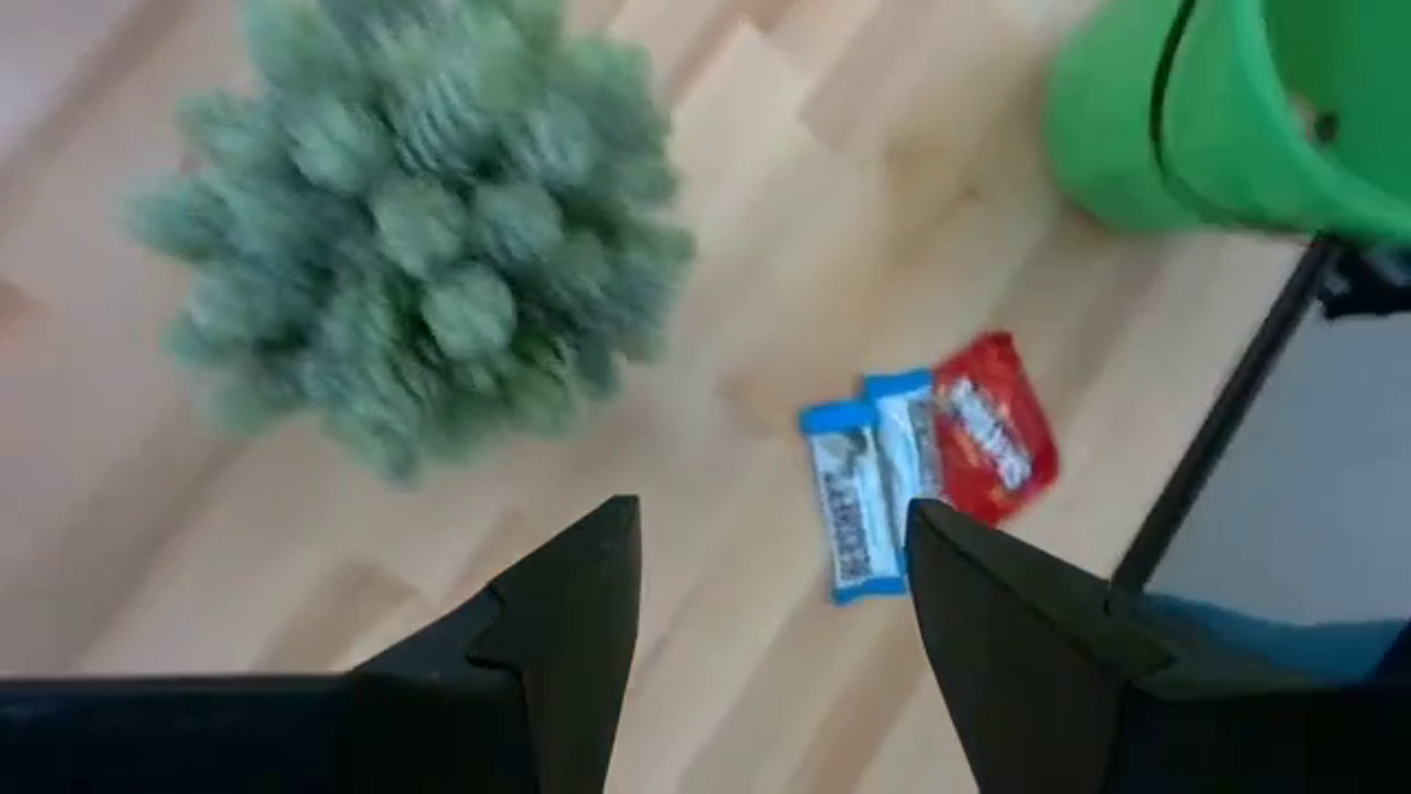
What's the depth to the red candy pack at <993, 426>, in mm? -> I'd estimate 345 mm.
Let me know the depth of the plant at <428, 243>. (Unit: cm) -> The plant at <428, 243> sits about 16 cm away.
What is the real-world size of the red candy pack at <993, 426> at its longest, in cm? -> Maybe 8 cm.
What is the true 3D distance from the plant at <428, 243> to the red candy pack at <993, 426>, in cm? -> Close to 28 cm.
